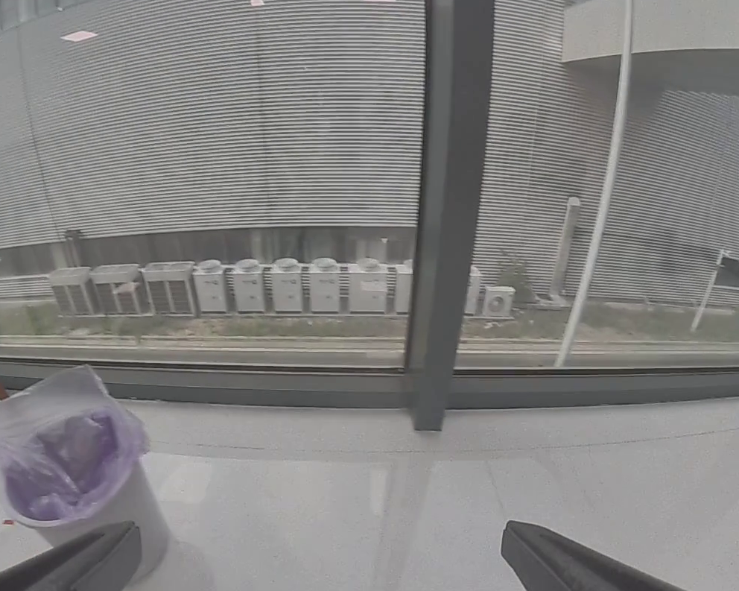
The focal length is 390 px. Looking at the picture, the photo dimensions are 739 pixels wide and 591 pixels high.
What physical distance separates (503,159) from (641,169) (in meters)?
0.342

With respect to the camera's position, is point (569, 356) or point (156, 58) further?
point (569, 356)

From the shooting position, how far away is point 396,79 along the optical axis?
2.254 ft

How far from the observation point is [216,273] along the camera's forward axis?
32.32 inches

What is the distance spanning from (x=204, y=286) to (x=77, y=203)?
0.359 meters

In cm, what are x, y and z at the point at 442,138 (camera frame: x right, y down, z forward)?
(12.0, -25.3, 61.4)

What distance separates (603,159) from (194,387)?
1.066 metres

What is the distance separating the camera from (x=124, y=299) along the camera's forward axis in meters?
0.830

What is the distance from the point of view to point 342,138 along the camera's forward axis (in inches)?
28.64

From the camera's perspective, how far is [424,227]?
751mm

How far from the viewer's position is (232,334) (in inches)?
34.90

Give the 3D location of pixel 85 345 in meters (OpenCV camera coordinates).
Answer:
(-0.767, 0.119, 0.874)

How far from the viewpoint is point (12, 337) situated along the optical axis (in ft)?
2.784

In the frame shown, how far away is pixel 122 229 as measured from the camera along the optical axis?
76.1cm

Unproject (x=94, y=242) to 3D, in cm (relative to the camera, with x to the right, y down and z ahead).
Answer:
(-63.1, -13.8, 76.5)

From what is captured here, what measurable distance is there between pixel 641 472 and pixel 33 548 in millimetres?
1271

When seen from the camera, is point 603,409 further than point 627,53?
Yes

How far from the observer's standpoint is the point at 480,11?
1.659 feet

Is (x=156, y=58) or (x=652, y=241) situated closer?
(x=156, y=58)

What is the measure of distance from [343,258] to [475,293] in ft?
1.010

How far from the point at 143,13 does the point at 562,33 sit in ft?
2.631
